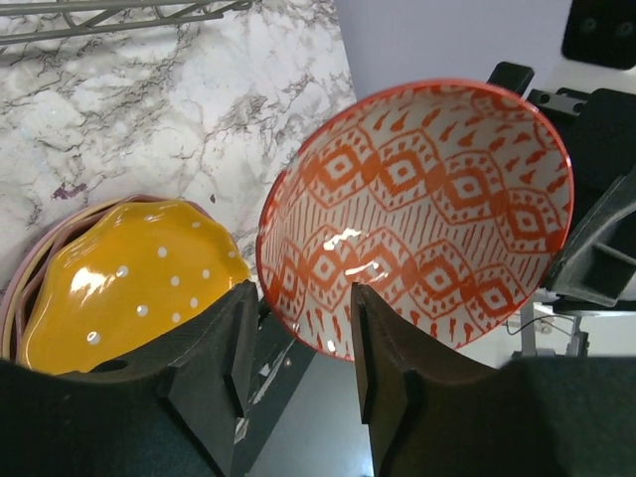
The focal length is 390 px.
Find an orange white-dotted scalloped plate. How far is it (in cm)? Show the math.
Position in the image: (130, 283)
Endpoints: (25, 332), (221, 224)
Span in pixels = √((221 - 25)² + (332 - 224)²) = 224 px
Actual span ≈ 16.1 cm
Distance = focal length · actual span / span in pixels = 390 · 16.1 / 224 = 28.0 cm
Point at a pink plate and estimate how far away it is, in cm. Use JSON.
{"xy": [18, 288], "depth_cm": 22.4}
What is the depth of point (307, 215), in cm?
16.7
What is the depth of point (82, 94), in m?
0.29
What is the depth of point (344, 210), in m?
0.18
